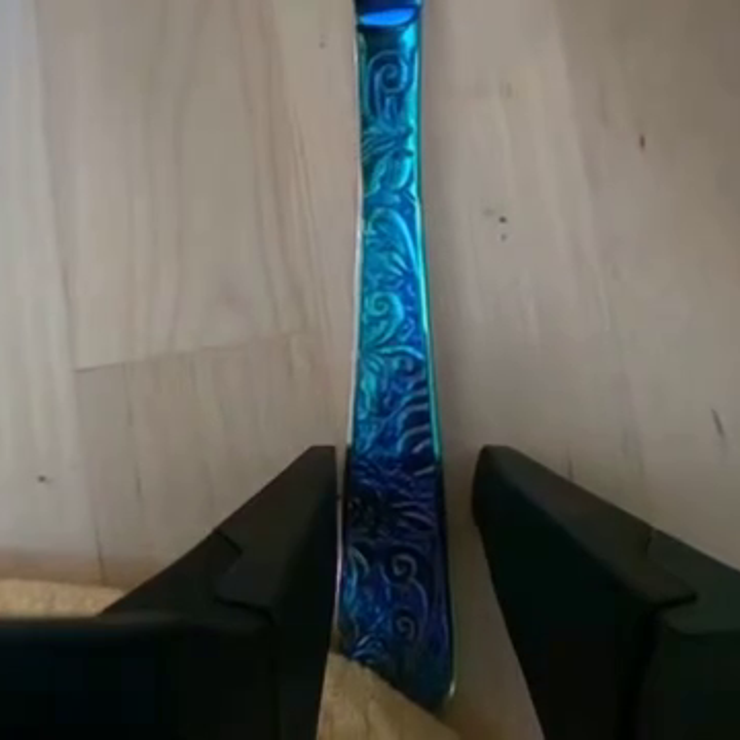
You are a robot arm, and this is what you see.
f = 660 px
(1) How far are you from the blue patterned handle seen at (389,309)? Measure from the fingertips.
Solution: ~1.2 in
